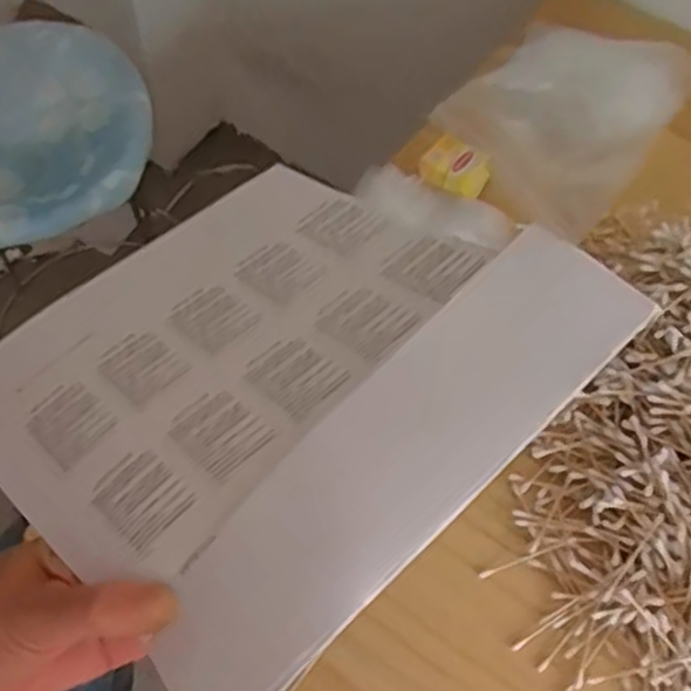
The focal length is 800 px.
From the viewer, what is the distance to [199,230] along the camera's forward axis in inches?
16.53

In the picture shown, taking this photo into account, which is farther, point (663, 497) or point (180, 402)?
point (663, 497)

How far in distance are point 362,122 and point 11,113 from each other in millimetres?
582

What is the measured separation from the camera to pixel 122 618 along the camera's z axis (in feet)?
0.884

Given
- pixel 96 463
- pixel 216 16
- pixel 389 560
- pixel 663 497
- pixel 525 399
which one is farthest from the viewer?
pixel 216 16

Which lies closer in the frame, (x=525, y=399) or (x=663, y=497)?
(x=525, y=399)

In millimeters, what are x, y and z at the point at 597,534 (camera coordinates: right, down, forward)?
(175, 135, 560)

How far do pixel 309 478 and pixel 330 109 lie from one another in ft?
3.582

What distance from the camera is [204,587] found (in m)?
0.271

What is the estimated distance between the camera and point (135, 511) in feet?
0.985

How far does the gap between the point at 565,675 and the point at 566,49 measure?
0.508 metres

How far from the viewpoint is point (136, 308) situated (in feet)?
1.245

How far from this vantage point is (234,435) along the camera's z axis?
0.316m

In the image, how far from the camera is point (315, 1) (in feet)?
3.822

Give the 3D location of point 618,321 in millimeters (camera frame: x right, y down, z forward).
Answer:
(95, -6, 292)

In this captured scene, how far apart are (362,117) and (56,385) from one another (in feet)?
3.357

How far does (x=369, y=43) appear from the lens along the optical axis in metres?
1.215

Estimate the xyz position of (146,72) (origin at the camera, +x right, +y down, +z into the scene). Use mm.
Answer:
(-292, -387, 1227)

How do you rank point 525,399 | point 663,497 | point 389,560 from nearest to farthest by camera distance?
point 389,560, point 525,399, point 663,497

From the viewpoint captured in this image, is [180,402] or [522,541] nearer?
[180,402]

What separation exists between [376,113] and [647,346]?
784 millimetres

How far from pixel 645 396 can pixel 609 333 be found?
32.1 centimetres

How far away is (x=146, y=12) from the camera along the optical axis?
3.769ft
